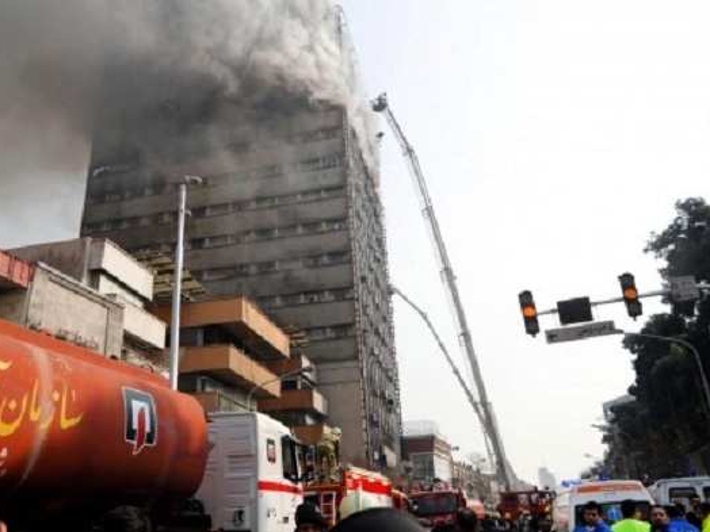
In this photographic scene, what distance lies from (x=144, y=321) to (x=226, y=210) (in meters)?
42.6

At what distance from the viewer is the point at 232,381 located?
4308 cm

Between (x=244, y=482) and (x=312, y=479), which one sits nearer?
(x=244, y=482)

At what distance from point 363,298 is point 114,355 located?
146 ft

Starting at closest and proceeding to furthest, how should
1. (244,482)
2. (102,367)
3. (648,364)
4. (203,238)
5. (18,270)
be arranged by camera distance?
(102,367) → (244,482) → (18,270) → (648,364) → (203,238)

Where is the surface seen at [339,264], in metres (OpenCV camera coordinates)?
(-1.77, -0.16, 67.08)

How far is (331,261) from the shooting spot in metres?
67.6

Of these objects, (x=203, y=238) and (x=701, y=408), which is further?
(x=203, y=238)

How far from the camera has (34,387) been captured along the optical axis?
548 cm

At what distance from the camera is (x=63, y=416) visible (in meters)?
5.85

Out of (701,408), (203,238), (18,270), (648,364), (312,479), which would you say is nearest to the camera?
(312,479)

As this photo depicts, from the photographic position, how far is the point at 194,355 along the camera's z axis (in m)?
39.6

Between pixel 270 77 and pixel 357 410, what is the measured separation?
148 feet

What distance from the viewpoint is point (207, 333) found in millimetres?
43372

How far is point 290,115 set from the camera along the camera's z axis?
3091 inches

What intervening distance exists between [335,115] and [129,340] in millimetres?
50175

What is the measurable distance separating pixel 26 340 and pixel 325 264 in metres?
61.5

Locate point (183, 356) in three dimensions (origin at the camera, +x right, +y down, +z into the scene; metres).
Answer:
(-11.35, 6.00, 39.67)

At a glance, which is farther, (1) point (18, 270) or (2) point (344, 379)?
(2) point (344, 379)

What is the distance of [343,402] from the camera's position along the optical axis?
193 ft

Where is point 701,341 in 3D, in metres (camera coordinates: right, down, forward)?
(24.23, 5.32, 44.34)

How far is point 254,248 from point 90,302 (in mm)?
45435

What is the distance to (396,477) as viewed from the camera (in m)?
68.3
